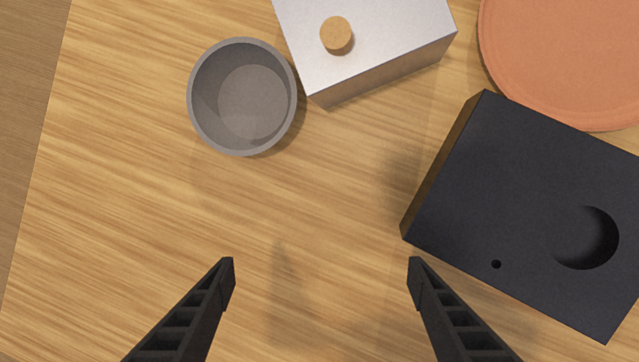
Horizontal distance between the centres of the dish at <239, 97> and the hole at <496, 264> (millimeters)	178
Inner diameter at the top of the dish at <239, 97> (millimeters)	68
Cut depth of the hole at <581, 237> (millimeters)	8
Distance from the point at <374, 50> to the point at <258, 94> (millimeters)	97
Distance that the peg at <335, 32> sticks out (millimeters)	12
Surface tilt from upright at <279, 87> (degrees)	90
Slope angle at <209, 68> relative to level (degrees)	72
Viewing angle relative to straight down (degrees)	11
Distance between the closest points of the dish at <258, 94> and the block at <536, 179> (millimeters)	91
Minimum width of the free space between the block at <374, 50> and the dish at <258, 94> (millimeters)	7
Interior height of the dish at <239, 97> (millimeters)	21
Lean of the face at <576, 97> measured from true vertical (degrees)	90
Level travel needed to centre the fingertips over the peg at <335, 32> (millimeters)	118
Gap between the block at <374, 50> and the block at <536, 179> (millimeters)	30
